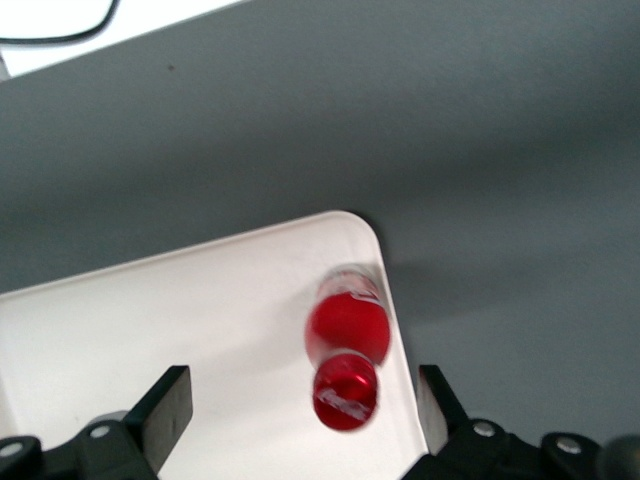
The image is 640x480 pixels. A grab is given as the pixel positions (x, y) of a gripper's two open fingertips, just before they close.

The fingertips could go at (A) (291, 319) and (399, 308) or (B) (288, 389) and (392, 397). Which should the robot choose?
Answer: B

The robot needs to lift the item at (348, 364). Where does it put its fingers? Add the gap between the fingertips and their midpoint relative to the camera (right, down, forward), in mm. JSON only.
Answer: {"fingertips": [[291, 370], [397, 366]], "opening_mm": 52, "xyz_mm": [10, 62, 188]}

